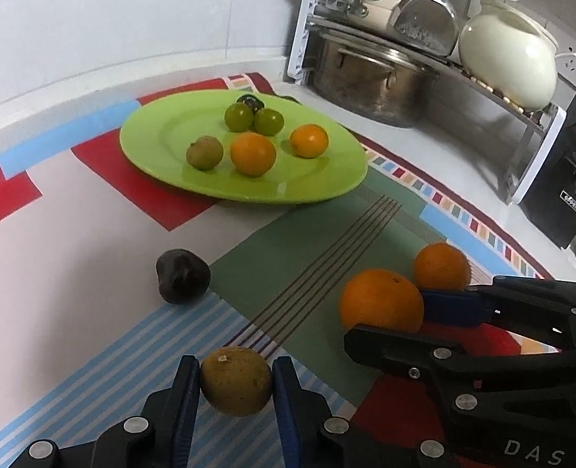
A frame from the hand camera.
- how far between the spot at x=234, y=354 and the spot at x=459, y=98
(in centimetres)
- about 64.0 centimeters
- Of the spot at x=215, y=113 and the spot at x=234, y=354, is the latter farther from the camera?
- no
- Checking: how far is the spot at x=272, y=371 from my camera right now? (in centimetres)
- about 11.3 centimeters
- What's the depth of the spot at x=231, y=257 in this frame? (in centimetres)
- about 18.8 centimeters
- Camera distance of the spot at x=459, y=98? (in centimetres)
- about 53.0 centimeters
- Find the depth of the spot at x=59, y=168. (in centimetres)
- about 21.8 centimeters
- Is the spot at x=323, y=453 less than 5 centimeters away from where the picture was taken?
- no
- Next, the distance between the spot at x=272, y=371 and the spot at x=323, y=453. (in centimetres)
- about 5.0 centimeters
